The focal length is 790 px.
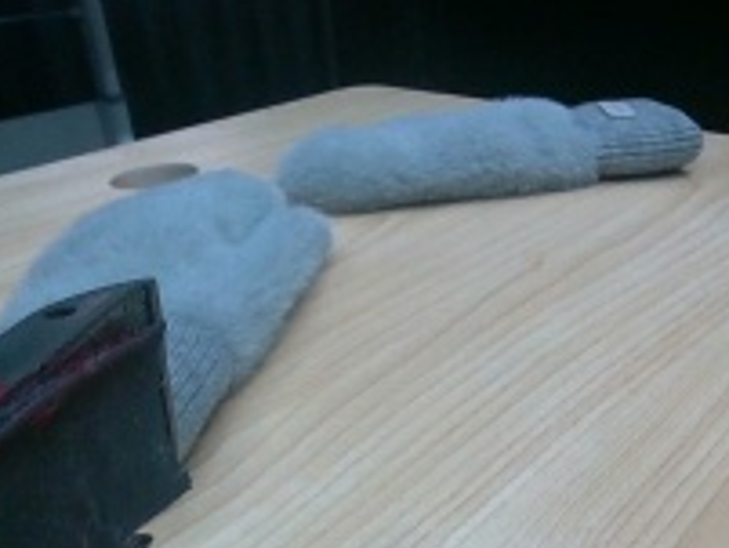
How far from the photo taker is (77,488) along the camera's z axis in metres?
0.07

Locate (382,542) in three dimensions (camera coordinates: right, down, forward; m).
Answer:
(0.005, 0.064, 0.187)

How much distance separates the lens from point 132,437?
8.5cm

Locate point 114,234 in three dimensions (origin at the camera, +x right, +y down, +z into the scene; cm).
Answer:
(-8.8, -1.4, 30.1)

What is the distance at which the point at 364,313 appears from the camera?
0.30 meters

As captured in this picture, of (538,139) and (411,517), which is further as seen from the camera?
(538,139)

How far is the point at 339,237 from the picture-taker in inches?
14.63

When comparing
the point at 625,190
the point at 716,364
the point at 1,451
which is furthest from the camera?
the point at 625,190

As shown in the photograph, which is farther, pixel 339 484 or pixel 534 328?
pixel 534 328

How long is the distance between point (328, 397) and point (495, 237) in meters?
0.14

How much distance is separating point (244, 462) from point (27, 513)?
0.519 feet

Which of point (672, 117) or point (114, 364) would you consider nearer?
point (114, 364)

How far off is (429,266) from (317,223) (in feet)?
0.17

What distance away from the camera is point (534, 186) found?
0.39 metres

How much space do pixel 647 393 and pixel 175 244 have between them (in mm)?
170

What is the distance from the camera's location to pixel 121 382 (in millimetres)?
82

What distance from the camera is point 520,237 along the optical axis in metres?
0.35

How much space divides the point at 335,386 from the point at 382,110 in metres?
0.39

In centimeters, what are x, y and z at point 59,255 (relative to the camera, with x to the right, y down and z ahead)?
(-10.7, -0.6, 30.0)

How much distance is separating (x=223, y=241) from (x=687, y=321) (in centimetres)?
17.2

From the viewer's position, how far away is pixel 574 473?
0.20 m

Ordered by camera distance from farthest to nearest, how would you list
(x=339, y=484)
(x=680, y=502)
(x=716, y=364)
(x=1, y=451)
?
(x=716, y=364) → (x=339, y=484) → (x=680, y=502) → (x=1, y=451)

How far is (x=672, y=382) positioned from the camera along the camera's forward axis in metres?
0.23
